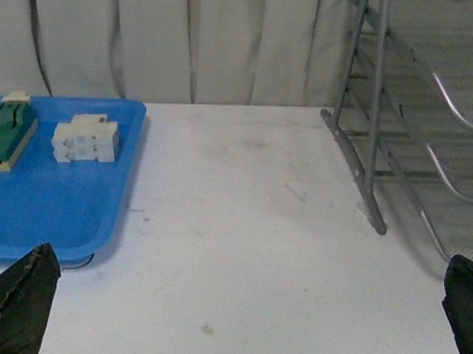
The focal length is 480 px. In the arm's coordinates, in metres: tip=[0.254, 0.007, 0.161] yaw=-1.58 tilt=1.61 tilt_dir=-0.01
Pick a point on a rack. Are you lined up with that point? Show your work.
Rack: pixel (414, 53)
Spot straight below the gripper: below the image
Offset right in the image: about 0.183 m
Offset up in the image: about 0.333 m
Image right, in the arm's axes = (cos(yaw), sin(yaw)) = (cos(-1.58), sin(-1.58)) = (-0.009, -1.000)
Image up, in the arm's axes = (-sin(yaw), cos(yaw)) = (1.000, -0.009)
Move = offset right * image right + offset up * image up = 0.183 * (-0.009, -1.000) + 0.333 * (1.000, -0.009) = (0.331, -0.186) m
Target = tip + move = (0.254, 0.007) + (0.331, -0.186) = (0.585, -0.179) m
Distance to move = sqrt(0.331^2 + (-0.186)^2) = 0.380 m
Lined up (within 0.02 m)? 0.380 >= 0.02, so no
